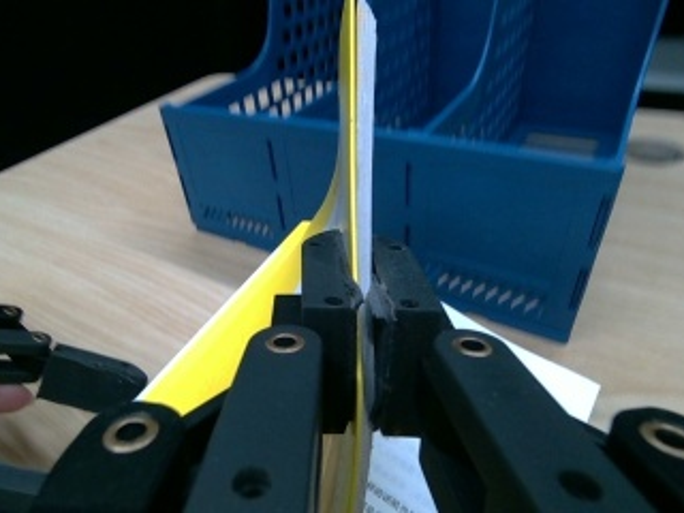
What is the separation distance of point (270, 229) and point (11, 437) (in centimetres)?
17.4

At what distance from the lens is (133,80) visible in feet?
3.847

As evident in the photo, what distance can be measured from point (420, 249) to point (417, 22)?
0.239 meters

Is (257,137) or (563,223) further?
(257,137)

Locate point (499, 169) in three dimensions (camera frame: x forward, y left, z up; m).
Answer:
(0.200, -0.066, 0.037)

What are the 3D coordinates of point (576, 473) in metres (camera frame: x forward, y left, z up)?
(0.051, -0.025, -0.023)

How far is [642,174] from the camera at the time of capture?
357 millimetres

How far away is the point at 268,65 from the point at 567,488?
1.193 feet

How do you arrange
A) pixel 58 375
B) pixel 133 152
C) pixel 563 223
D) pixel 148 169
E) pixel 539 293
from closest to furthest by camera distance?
pixel 58 375
pixel 563 223
pixel 539 293
pixel 148 169
pixel 133 152

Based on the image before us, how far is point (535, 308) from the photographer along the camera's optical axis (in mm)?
232

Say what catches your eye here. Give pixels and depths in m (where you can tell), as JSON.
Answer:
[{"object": "book", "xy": [355, 129]}, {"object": "file holder", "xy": [503, 182], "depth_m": 0.202}]

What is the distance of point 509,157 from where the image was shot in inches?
7.66

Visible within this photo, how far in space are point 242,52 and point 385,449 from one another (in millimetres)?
1512

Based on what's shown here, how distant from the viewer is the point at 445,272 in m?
0.247

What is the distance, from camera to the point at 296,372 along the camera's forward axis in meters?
0.065

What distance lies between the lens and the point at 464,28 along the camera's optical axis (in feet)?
1.353

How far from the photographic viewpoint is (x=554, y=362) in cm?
22.6
